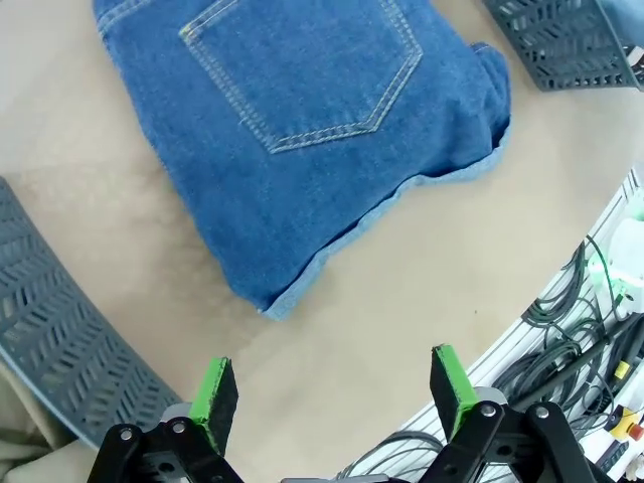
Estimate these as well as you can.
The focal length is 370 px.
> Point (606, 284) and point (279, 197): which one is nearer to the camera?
Point (279, 197)
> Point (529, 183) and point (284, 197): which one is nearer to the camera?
Point (284, 197)
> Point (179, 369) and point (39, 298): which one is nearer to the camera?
Point (39, 298)
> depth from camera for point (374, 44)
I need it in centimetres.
21.2 cm
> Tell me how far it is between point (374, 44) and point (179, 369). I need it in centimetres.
29.6 cm
